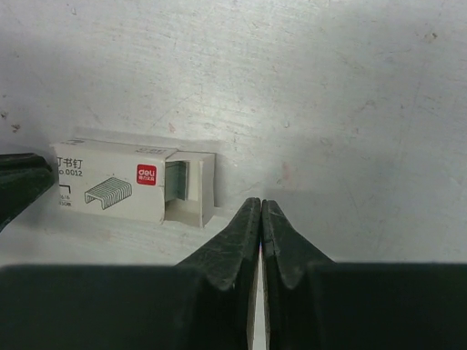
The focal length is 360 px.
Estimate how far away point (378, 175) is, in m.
0.150
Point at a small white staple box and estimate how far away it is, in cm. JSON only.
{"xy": [116, 180], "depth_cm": 14.9}
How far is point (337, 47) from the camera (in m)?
0.135
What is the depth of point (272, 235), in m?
0.101
